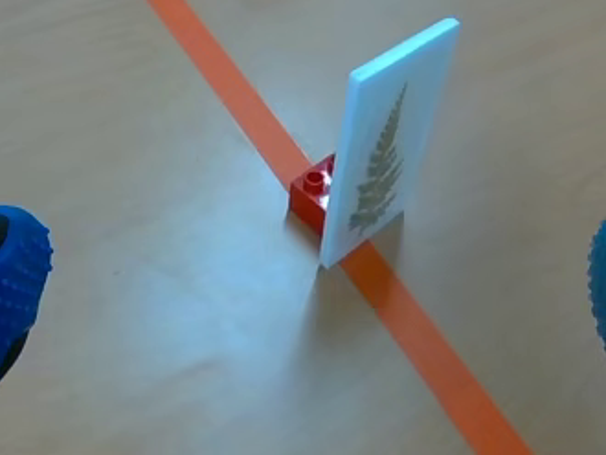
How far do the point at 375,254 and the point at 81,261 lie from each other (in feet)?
0.42

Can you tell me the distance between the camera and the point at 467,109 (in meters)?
0.38

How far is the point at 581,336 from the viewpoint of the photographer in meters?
0.32

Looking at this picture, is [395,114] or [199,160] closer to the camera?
[395,114]

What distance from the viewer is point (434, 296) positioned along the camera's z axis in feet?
1.05

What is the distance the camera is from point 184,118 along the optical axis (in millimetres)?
355

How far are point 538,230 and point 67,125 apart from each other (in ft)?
0.76

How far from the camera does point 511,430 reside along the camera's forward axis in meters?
0.29

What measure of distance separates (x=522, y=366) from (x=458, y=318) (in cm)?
3.2

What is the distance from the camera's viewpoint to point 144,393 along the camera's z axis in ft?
0.93

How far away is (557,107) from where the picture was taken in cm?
38.4

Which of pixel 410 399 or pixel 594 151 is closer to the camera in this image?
pixel 410 399

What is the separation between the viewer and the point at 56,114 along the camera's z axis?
0.35 metres

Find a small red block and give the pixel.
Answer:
(313, 195)

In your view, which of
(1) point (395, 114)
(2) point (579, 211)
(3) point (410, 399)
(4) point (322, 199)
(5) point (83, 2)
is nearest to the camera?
(1) point (395, 114)

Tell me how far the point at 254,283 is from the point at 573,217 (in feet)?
0.51

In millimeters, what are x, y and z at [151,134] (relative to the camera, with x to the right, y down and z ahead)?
(-74, -45, 347)

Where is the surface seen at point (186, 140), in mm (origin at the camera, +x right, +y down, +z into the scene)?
(-57, -43, 348)
